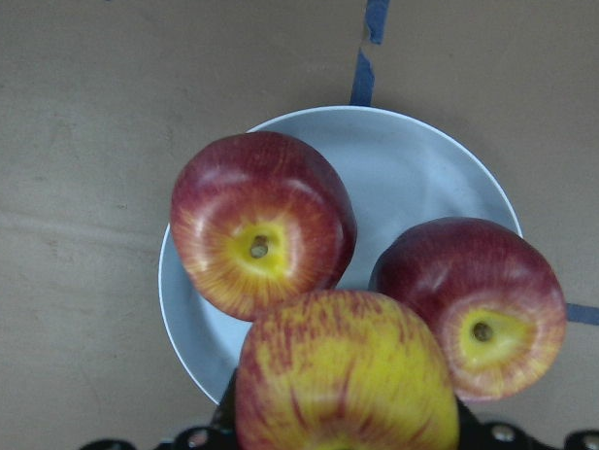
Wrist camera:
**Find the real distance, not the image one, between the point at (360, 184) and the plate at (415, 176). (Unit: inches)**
1.1 inches

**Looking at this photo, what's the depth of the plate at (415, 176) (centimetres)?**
22.0 centimetres

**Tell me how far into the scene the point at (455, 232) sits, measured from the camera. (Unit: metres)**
0.181 metres

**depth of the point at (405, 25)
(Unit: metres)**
0.208 metres

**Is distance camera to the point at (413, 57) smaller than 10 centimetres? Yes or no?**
no

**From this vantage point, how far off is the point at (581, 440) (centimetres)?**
10.3 centimetres

